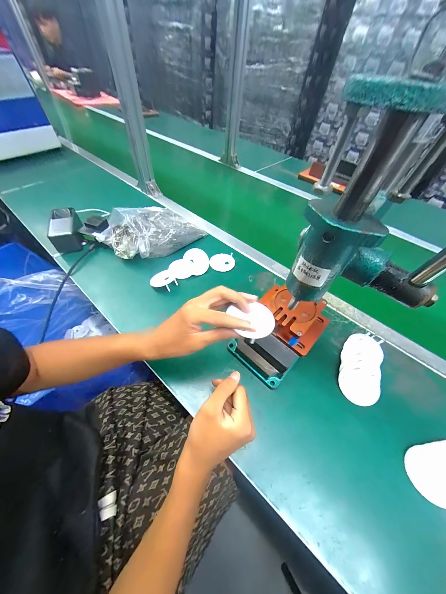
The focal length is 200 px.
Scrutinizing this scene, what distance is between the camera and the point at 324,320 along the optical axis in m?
0.338

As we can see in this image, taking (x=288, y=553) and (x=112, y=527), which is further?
(x=288, y=553)

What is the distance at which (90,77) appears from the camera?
123.0 centimetres

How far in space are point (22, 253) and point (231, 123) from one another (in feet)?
4.266

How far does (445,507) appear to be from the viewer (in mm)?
252

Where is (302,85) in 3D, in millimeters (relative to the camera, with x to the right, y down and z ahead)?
(629, -1684, 1578)

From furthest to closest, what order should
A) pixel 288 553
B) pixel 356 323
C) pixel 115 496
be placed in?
pixel 288 553
pixel 356 323
pixel 115 496

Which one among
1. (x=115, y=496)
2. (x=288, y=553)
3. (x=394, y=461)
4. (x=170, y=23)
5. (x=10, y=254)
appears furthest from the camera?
(x=170, y=23)

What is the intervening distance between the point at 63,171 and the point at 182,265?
0.723 metres

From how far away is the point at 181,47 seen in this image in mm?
1482

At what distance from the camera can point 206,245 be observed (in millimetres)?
555

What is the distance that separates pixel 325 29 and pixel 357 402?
91.23 inches

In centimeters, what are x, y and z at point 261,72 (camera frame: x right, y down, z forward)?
(28.4, -165.7, 146.6)

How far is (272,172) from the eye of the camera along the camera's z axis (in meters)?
0.971

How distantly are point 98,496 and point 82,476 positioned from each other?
42 mm

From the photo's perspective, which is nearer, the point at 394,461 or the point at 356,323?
the point at 394,461

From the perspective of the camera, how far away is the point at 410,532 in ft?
0.794

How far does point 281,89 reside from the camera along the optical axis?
1.603m

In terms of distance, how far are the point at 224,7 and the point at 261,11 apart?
0.799 feet

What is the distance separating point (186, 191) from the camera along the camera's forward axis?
1.064m

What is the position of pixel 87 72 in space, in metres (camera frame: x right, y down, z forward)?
(-0.821, -1.364, 1.206)

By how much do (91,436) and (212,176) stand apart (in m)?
1.040

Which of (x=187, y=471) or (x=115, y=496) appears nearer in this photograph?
(x=187, y=471)
